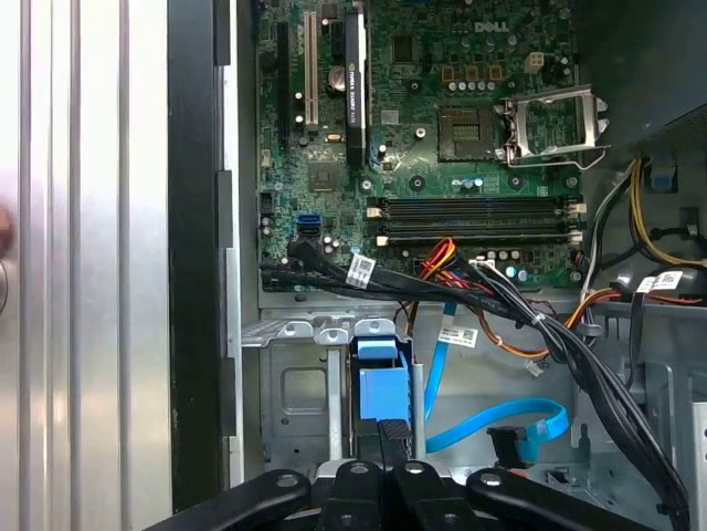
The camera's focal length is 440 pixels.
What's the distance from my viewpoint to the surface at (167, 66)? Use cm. ~17.5 cm
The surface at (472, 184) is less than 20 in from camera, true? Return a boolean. true
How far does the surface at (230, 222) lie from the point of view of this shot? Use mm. ~179 mm
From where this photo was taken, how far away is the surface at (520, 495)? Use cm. ~10.2 cm
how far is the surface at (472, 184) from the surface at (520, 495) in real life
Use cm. ~25.8 cm
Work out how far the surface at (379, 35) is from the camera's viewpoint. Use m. ~0.338 m
